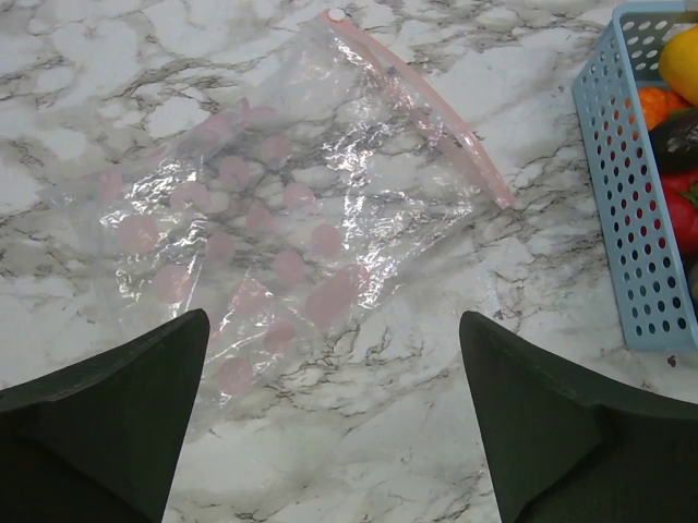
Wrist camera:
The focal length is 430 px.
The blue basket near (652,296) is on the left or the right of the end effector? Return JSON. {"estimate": "right"}
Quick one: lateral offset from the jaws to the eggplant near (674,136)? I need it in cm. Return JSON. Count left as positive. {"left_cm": -24.5}
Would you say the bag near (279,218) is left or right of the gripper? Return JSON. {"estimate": "left"}
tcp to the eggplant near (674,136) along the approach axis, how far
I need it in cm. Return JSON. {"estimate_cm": 19.3}
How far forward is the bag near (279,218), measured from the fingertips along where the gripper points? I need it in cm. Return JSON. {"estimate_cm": 19.6}
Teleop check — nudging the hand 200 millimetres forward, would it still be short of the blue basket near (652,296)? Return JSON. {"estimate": false}
